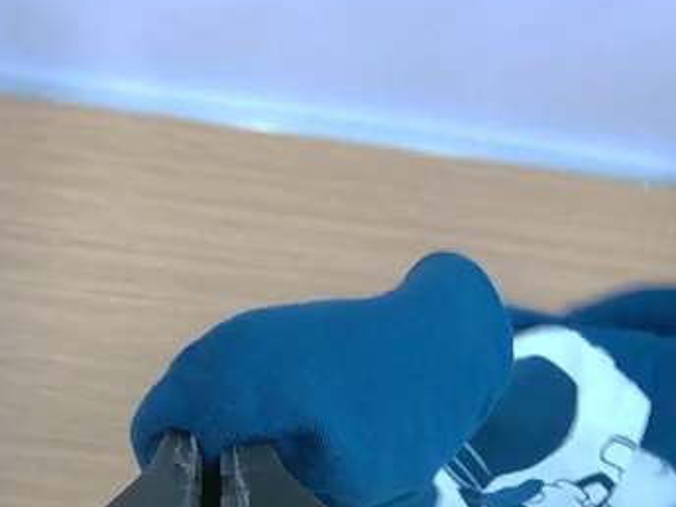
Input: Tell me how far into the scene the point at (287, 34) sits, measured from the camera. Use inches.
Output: 29.7 in
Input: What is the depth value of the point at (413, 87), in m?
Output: 0.816 m
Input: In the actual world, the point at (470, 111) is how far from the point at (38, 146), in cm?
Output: 44.4 cm
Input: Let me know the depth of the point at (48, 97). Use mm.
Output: 777 mm
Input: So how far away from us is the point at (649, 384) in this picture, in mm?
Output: 331 mm
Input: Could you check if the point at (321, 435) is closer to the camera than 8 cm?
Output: No
